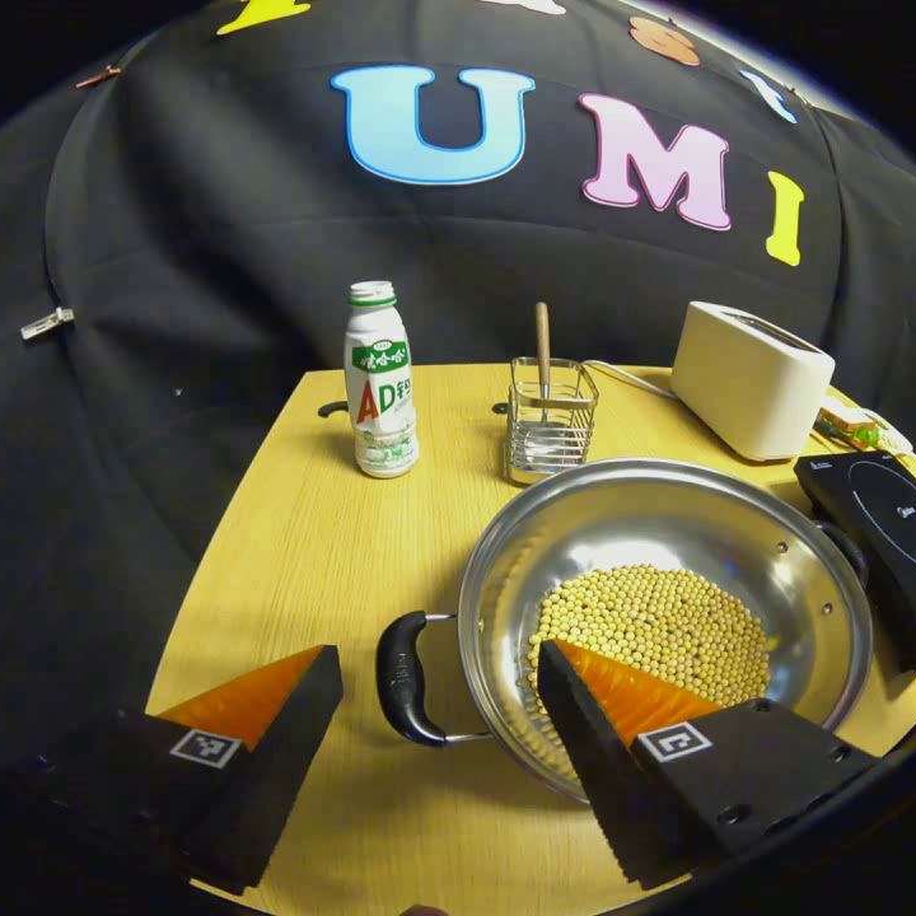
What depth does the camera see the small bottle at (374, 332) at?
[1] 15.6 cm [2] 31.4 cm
[2] 31.4 cm
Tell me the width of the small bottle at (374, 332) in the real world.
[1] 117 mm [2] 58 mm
[2] 58 mm
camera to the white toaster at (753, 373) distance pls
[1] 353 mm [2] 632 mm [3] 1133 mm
[1] 353 mm
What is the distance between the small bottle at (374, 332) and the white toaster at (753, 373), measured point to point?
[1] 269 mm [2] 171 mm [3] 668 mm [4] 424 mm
[4] 424 mm
